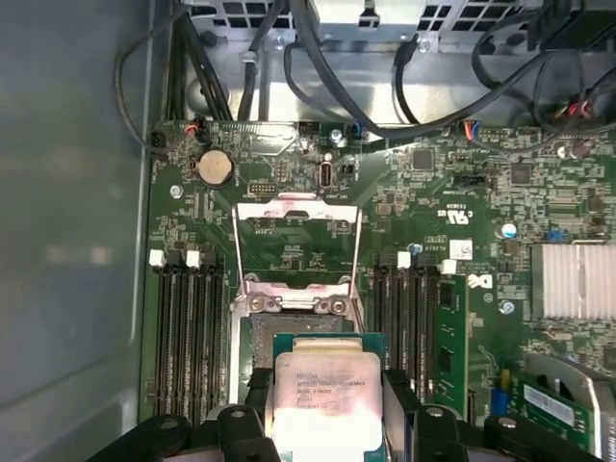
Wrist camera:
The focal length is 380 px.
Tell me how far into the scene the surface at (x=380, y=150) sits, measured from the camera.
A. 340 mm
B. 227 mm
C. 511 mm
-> B
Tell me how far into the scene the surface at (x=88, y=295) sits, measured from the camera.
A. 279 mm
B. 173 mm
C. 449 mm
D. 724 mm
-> B
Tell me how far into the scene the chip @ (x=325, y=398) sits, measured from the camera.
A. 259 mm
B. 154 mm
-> B
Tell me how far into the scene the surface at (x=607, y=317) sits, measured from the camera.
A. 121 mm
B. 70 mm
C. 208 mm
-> C
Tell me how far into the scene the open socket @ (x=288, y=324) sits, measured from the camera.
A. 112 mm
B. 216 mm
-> B
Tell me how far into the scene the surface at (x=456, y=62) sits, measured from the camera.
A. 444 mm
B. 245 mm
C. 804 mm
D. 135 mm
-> B
